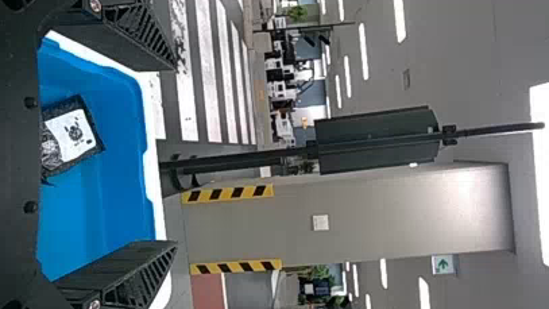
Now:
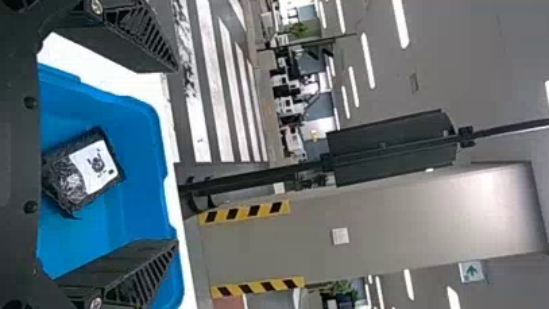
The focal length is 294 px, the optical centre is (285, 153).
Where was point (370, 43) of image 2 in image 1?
[367, 34]
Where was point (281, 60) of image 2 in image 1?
[277, 43]
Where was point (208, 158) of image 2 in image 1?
[195, 137]
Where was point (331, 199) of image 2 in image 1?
[314, 186]
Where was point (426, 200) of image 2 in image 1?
[406, 194]
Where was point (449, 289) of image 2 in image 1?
[421, 280]
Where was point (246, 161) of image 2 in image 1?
[233, 142]
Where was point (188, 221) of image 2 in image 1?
[170, 199]
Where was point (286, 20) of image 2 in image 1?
[285, 3]
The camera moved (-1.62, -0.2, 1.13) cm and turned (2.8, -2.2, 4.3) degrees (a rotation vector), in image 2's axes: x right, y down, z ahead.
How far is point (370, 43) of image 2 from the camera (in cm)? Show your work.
Match in image 1: (367, 34)
Lens distortion: small
With the camera's turn undone = (367, 34) rotated by (-2.8, 2.2, -4.3) degrees = (369, 43)
Parallax in x = 369 - 370 = -1 px, too small to triangulate
Depth by eye ≈ 639.7 cm
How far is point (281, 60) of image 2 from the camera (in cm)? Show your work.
Match in image 1: (277, 43)
Lens distortion: small
With the camera's turn undone = (277, 43) rotated by (-2.8, 2.2, -4.3) degrees = (281, 60)
Parallax in x = 281 - 281 = 0 px, too small to triangulate
Depth by eye ≈ 943.6 cm
